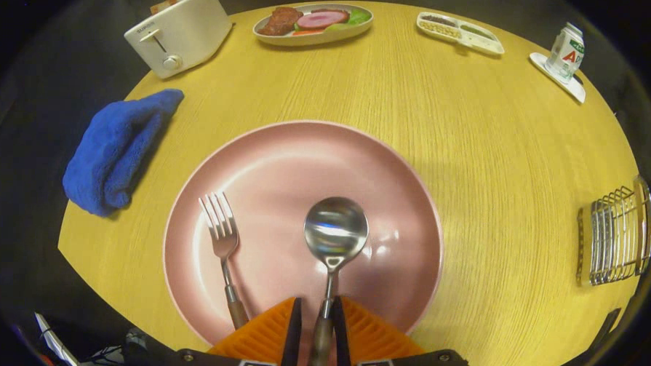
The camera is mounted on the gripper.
[request] Tell me how far into the scene the pink plate at [359, 154] sits, measured from the camera. Measure in centimetres.
[reply] 17.8 centimeters
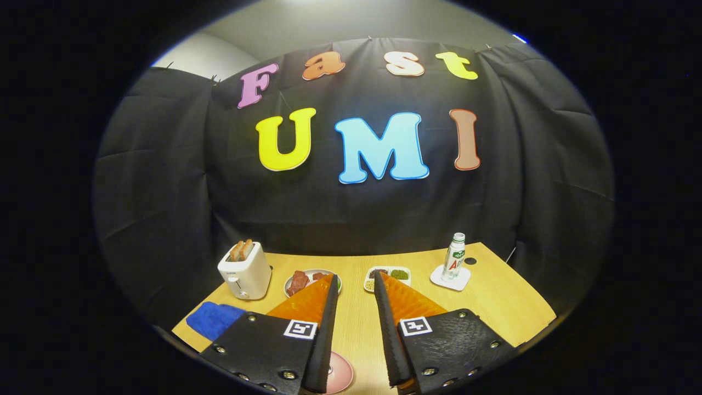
[request] Tell me how far into the scene the white toaster at [244, 270] sits, measured from the camera. Measure in centimetres.
[reply] 44.1 centimeters
